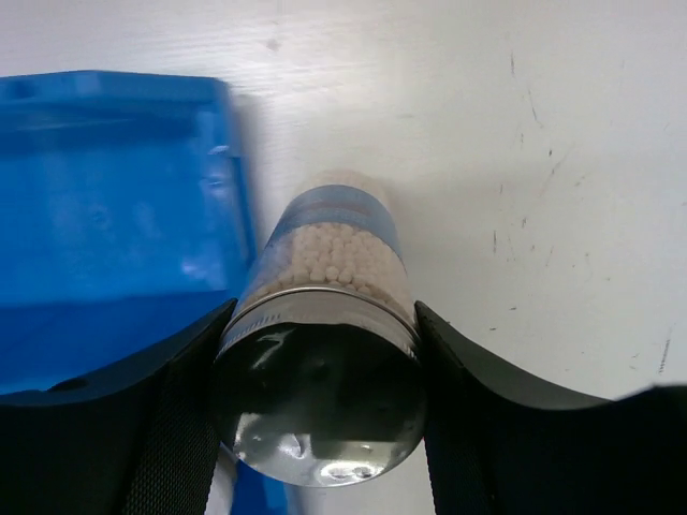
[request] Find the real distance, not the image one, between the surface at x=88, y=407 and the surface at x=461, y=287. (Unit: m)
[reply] 0.284m
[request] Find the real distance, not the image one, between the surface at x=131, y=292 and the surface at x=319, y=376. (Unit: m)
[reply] 0.262m
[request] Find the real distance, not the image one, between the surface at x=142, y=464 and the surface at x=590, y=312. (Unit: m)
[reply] 0.335m
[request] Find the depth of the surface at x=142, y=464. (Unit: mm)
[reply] 77mm
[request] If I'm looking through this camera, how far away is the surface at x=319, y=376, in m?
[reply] 0.101m
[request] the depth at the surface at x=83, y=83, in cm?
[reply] 17.1cm
